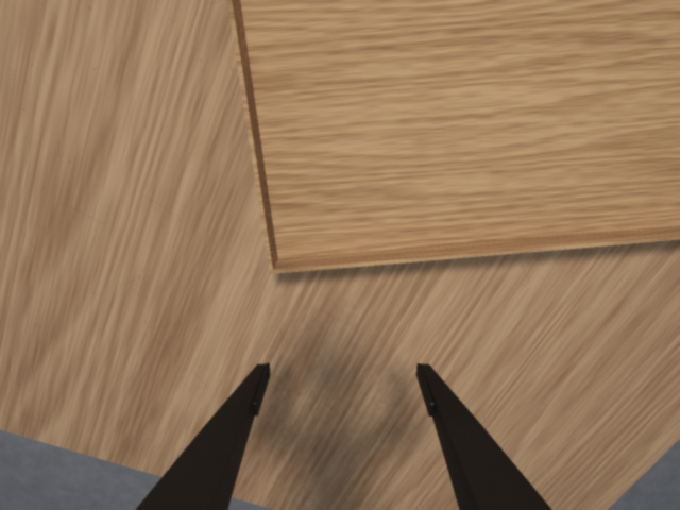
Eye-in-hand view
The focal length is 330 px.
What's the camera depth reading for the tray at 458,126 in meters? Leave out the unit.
0.180
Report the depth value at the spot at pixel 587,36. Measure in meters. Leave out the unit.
0.169
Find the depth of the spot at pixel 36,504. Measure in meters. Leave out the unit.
1.475
